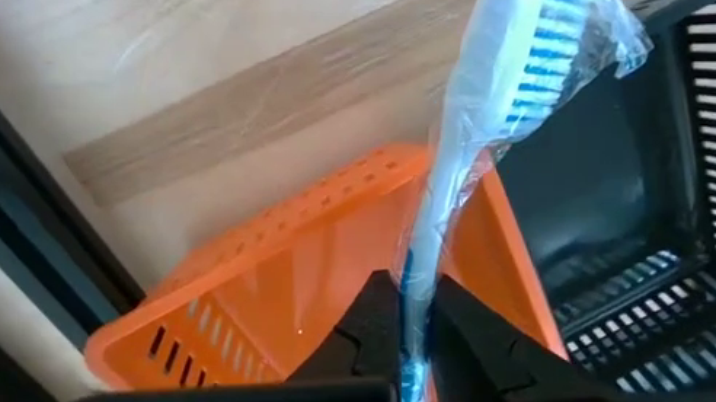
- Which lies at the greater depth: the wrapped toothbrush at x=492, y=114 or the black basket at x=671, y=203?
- The black basket.
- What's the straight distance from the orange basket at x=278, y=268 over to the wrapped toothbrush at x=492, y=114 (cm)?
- Approx. 12.0 centimeters.
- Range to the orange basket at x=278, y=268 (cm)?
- Approx. 18.5 centimeters.
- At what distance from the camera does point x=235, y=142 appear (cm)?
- Approx. 16.4 centimeters.
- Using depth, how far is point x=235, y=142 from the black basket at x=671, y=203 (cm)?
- Approx. 18.6 centimeters.
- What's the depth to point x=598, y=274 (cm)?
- Approx. 21.2 centimeters.
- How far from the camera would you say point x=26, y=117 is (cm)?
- Approx. 15.0 centimeters.
